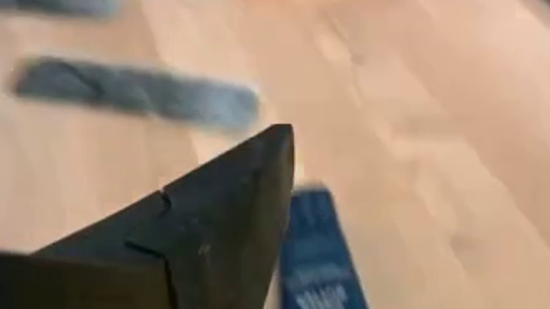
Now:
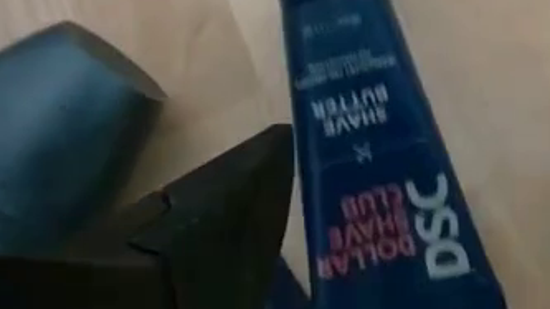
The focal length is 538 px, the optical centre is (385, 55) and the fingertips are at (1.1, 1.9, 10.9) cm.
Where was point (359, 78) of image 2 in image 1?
[326, 281]
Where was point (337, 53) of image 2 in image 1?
[314, 264]
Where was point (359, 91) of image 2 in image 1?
[325, 289]
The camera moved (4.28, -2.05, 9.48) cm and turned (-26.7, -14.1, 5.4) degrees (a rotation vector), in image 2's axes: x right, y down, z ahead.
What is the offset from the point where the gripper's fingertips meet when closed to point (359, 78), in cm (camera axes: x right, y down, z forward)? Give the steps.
Match in image 1: (326, 281)
Lens distortion: small
Without the rotation = (326, 281) rotated by (26.7, 14.1, -5.4) degrees = (469, 16)
Parallax in x = 469 - 359 = 110 px
Pixels from centre = 469 - 385 = 84 px
Depth = (focal length × move right - pixels from centre × move ahead) / parallax = (538 × 4.28 - 84 × 9.48) / 110 = (2302.64 - 796.32) / 110 = 1506.32 / 110 = 13.7 cm
Right of the camera = (x - centre x) × depth / focal length = (359 - 385) × 13.7 / 538 = -0.7 cm
Down from the camera = (y - centre y) × depth / focal length = (78 - 55) × 13.7 / 538 = 0.6 cm
Offset = (right, down, depth) - fingertips = (-0.7, 0.6, 13.7) - (1.1, 1.9, 10.9) = (-1.8, -1.3, 2.8) cm
If I closed now, would that point be between the fingertips? no
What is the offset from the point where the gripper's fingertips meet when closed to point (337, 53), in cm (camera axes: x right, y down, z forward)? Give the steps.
Match in image 1: (314, 264)
Lens distortion: small
Without the rotation = (314, 264) rotated by (26.7, 14.1, -5.4) degrees = (457, 2)
Parallax in x = 457 - 337 = 120 px
Pixels from centre = 457 - 385 = 72 px
Depth = (focal length × move right - pixels from centre × move ahead) / parallax = (538 × 4.28 - 72 × 9.48) / 120 = (2302.64 - 682.56) / 120 = 1620.08 / 120 = 13.5 cm
Right of the camera = (x - centre x) × depth / focal length = (337 - 385) × 13.5 / 538 = -1.2 cm
Down from the camera = (y - centre y) × depth / focal length = (53 - 55) × 13.5 / 538 = -0.1 cm
Offset = (right, down, depth) - fingertips = (-1.2, -0.1, 13.5) - (1.1, 1.9, 10.9) = (-2.3, -2.0, 2.6) cm
If I closed now, would that point be between the fingertips? no
